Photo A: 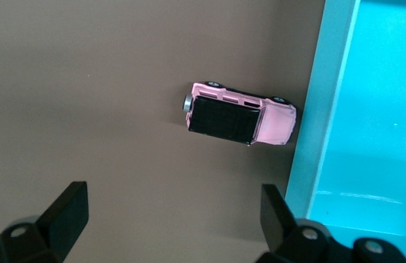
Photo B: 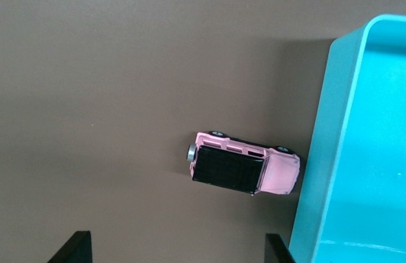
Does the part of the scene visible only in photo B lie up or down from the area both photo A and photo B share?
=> up
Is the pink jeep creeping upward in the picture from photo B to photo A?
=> yes
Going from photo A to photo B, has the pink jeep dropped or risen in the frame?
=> dropped
